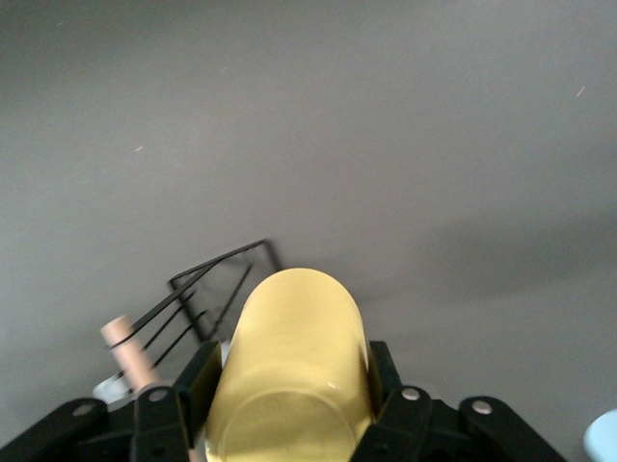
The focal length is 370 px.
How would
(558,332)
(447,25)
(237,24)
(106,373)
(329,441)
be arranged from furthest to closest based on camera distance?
1. (106,373)
2. (558,332)
3. (237,24)
4. (447,25)
5. (329,441)

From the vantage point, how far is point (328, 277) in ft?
0.602

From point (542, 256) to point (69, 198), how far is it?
527mm

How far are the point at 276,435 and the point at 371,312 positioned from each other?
31.4 cm

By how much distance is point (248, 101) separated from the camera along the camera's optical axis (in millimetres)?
380

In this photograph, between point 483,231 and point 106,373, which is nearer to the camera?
point 483,231

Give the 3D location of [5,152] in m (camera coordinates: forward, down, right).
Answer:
(0.437, -0.095, -0.362)

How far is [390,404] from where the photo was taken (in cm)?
11.0

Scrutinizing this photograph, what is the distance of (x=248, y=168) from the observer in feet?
1.302

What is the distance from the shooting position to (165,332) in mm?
465

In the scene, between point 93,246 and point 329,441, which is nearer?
point 329,441

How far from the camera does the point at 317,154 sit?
15.04 inches

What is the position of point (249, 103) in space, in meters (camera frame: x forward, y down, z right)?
(0.380, -0.132, -0.063)

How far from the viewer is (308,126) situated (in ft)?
1.235

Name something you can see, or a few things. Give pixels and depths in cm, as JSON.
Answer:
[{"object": "yellow cup", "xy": [290, 370], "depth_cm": 11.5}, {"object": "holder", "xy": [207, 294], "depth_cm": 44.3}]

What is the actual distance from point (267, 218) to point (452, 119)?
21.1 centimetres

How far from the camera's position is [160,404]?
0.108 meters

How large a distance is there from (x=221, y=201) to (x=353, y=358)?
1.020 ft
